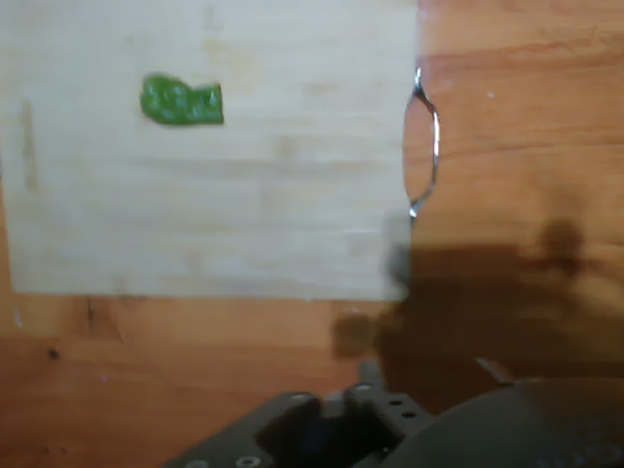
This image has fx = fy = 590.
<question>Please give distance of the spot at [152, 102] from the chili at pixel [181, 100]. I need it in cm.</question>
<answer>2.1 cm</answer>
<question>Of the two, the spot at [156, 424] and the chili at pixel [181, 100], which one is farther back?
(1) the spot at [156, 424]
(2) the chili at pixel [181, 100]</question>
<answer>(1)</answer>
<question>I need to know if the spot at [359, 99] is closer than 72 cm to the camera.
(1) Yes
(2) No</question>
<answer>(1)</answer>
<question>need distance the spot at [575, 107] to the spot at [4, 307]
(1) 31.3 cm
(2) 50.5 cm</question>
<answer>(2)</answer>
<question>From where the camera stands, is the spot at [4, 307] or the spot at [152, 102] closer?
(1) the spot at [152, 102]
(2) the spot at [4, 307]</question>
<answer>(1)</answer>
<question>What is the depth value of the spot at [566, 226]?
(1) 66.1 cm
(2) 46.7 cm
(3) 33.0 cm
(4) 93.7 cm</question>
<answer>(2)</answer>
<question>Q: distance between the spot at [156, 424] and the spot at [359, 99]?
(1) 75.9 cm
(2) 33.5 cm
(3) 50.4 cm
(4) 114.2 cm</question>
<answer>(2)</answer>
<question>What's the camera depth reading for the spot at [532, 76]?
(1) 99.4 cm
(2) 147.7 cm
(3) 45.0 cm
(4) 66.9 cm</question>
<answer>(3)</answer>
